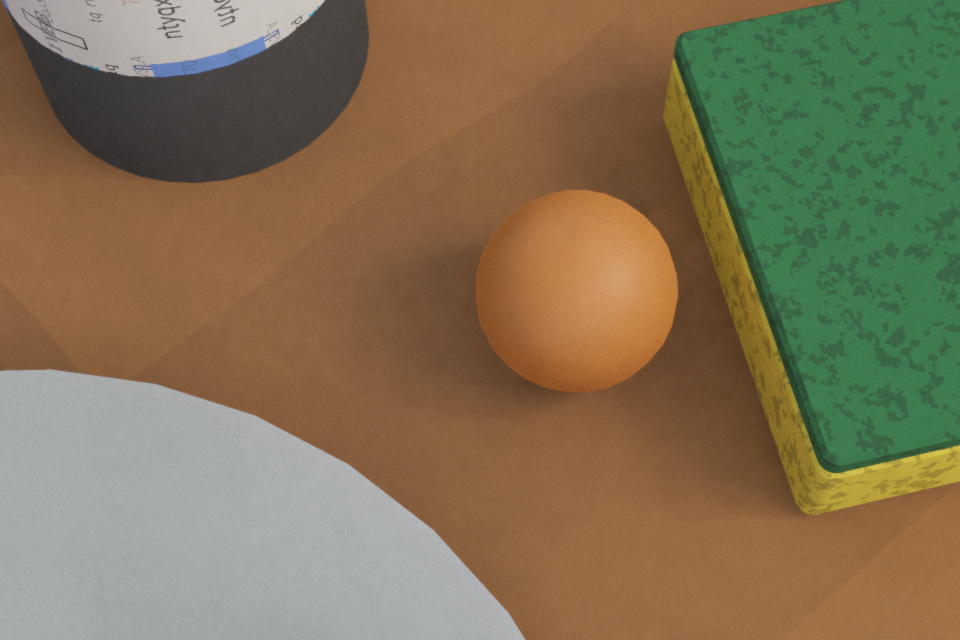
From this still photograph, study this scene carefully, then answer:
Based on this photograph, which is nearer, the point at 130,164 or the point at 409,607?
the point at 409,607

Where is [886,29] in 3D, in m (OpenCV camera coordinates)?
(0.084, -0.060, 0.321)

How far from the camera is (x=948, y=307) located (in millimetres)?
292

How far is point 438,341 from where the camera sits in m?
0.323

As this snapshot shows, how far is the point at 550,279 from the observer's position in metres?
0.286

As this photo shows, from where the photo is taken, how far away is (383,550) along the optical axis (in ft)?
0.943

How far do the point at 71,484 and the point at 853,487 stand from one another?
149 mm

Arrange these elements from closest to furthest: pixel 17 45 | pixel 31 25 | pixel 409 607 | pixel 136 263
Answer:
pixel 409 607, pixel 31 25, pixel 136 263, pixel 17 45

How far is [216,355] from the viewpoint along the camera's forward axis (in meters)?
0.322

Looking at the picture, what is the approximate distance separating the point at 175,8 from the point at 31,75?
82 millimetres

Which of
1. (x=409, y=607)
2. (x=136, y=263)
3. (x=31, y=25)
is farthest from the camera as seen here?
(x=136, y=263)

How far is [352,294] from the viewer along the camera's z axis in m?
0.328

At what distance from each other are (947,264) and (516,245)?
83 millimetres

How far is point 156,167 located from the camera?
13.23 inches

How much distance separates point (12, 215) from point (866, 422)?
0.610 feet

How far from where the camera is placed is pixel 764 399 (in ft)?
1.020

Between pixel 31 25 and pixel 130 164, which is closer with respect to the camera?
pixel 31 25

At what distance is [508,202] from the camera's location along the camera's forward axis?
0.338 metres

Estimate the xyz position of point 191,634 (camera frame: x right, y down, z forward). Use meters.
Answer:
(-0.054, 0.059, 0.288)

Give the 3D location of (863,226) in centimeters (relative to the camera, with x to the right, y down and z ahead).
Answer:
(7.4, -1.8, 30.0)

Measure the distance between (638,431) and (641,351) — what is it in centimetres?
2.5

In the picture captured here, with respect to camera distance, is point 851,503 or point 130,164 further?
point 130,164

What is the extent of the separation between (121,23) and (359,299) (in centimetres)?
7.6
